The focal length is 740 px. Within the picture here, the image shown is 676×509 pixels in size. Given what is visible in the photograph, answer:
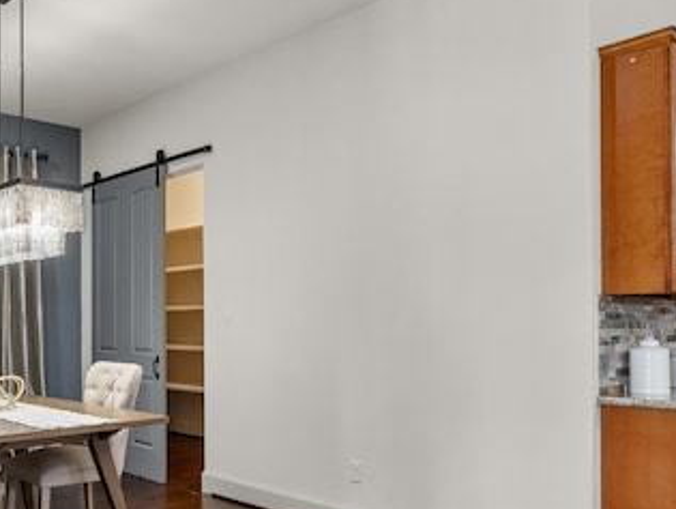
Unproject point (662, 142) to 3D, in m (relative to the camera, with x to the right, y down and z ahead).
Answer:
(1.34, -0.45, 3.06)

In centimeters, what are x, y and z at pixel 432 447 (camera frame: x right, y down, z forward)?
(48, 99, 366)

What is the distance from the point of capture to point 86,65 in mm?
5218

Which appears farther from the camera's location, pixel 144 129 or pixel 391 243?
pixel 144 129

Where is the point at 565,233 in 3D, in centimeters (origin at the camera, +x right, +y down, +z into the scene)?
(99, -9, 321)

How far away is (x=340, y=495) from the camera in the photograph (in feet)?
13.5

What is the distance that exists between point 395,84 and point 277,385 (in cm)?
193

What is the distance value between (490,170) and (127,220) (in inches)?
134

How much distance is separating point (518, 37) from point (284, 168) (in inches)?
67.1

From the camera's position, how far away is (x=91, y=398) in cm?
424

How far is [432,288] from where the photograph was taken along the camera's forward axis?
3743 millimetres

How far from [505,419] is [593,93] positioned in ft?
4.91

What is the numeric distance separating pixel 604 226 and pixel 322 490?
7.22 feet

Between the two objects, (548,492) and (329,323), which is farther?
(329,323)

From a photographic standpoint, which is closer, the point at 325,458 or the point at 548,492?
the point at 548,492

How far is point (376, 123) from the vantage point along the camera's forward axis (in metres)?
4.11

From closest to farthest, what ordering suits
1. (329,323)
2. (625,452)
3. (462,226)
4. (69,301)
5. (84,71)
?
(625,452) → (462,226) → (329,323) → (84,71) → (69,301)

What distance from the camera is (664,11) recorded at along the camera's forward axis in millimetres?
3777

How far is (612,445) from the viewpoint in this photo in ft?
10.0

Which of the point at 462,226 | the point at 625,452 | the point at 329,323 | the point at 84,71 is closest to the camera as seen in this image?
the point at 625,452

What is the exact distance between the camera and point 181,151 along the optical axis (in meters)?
5.49

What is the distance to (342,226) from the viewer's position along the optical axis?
14.0ft

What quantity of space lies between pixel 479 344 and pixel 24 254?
2.40 m
